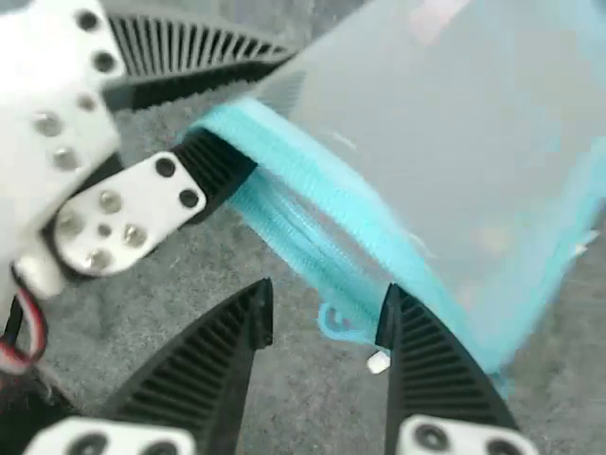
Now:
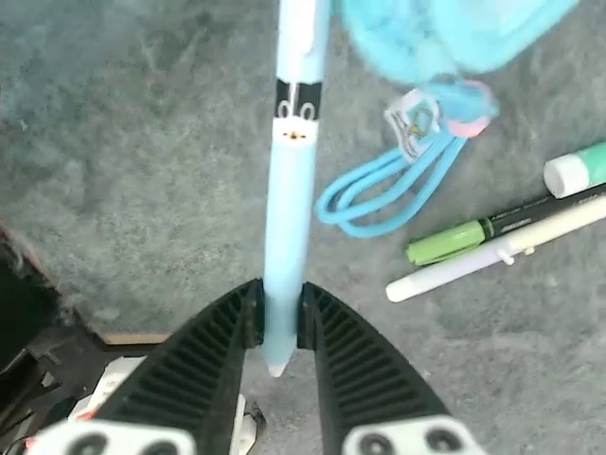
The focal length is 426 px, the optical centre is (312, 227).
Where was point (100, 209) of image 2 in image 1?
[114, 332]
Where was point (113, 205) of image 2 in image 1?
[124, 327]
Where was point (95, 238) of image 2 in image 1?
[112, 359]
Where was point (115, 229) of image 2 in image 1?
[128, 349]
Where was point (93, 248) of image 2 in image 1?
[111, 368]
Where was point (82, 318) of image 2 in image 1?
hidden
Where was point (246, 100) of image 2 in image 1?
[222, 226]
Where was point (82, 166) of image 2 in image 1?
[98, 300]
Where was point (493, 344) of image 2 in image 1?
hidden
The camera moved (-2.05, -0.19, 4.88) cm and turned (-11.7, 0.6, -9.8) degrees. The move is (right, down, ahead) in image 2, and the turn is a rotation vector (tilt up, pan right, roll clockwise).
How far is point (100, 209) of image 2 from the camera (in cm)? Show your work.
Same point in image 1: (114, 332)
Lens distortion: small
With the camera's turn undone = (114, 332) rotated by (11.7, -0.6, 9.8) degrees = (105, 209)
Disparity in x = 105 − 100 = 5 px, too small to triangulate
Estimated depth ≈ 22.3 cm
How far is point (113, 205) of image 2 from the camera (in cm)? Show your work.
Same point in image 1: (124, 327)
Lens distortion: small
With the camera's turn undone = (124, 327) rotated by (11.7, -0.6, 9.8) degrees = (116, 206)
Disparity in x = 116 − 113 = 3 px, too small to triangulate
Estimated depth ≈ 22.2 cm
